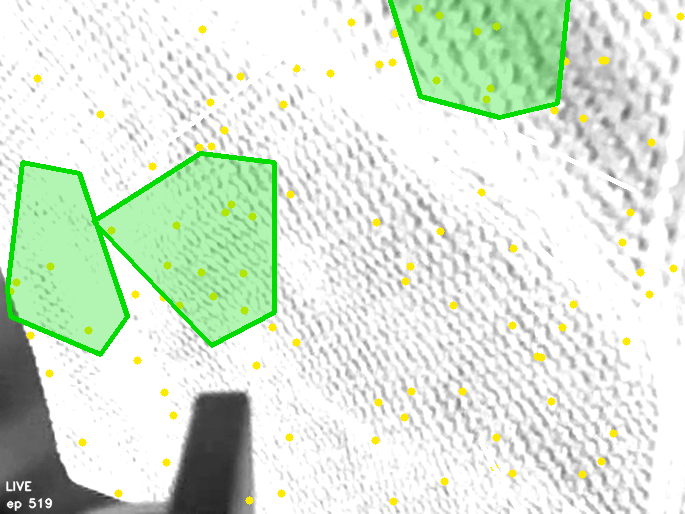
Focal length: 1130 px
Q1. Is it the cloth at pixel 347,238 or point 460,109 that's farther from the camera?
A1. the cloth at pixel 347,238

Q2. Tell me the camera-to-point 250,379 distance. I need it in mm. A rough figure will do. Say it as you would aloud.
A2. three hundred sixty-three millimetres

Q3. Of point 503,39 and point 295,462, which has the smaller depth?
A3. point 503,39

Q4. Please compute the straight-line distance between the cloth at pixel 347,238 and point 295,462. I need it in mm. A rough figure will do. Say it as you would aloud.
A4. one hundred fifteen millimetres

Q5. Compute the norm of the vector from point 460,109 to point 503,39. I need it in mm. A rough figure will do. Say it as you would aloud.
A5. twenty millimetres

